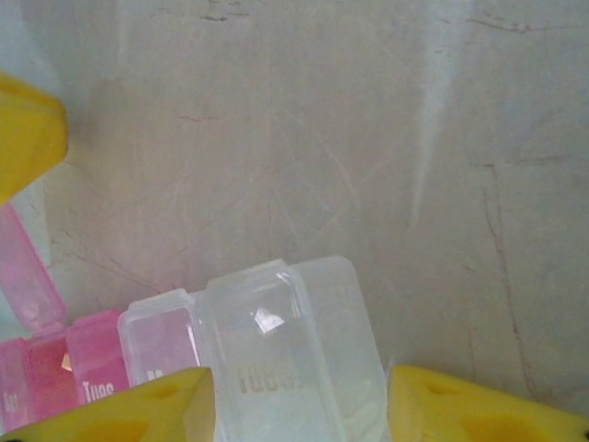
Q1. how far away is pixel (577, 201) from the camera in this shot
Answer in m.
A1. 0.074

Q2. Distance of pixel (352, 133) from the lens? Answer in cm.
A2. 9.8

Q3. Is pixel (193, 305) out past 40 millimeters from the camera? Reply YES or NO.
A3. YES

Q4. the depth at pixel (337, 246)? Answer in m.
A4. 0.102

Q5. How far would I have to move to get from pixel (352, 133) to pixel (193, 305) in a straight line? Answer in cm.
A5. 5.0

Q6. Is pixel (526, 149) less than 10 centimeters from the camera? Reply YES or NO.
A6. YES

